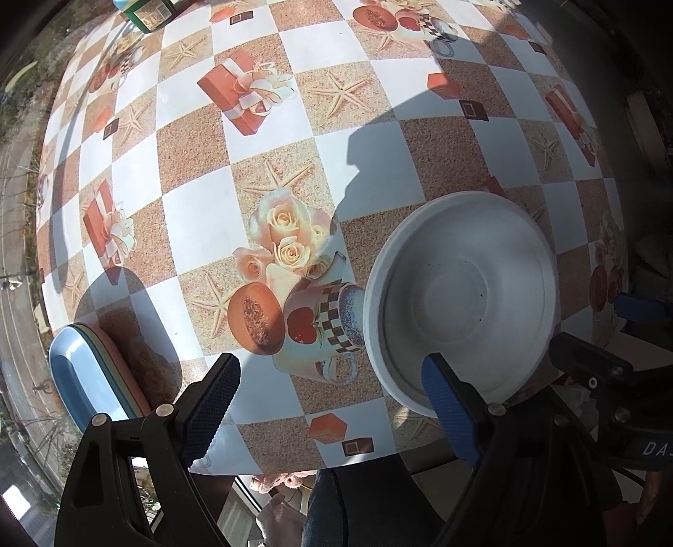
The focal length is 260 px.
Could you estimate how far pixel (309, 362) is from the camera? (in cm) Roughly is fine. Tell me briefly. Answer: From the viewpoint of this photo, pixel (309, 362) is 25 cm away.
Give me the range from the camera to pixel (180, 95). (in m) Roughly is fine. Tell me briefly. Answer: The camera sees pixel (180, 95) at a depth of 0.20 m.
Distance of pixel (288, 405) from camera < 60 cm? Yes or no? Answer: Yes.
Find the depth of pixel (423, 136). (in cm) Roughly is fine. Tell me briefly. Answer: Seen from the camera, pixel (423, 136) lies at a depth of 22 cm.
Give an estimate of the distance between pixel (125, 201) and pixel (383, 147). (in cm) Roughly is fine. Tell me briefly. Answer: Between pixel (125, 201) and pixel (383, 147), the distance is 30 cm.
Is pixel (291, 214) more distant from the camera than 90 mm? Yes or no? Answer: Yes.
